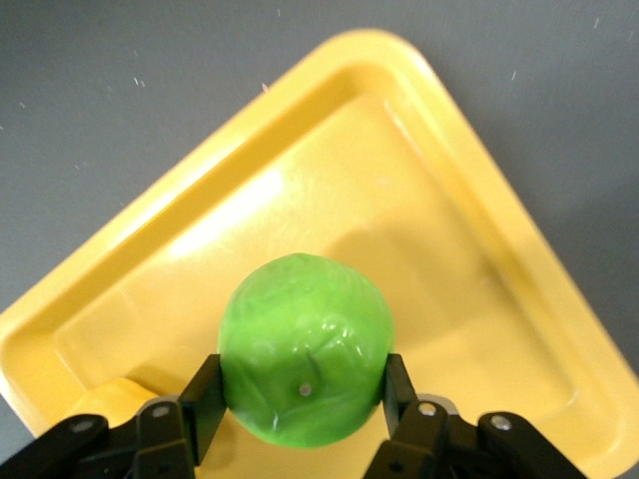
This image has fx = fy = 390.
The width across the apple at 307,333 works out to 0.061 m.
The apple at 307,333 has a depth from the camera of 0.132 m.
The tray at 355,165 has a depth from the camera of 0.216 m.
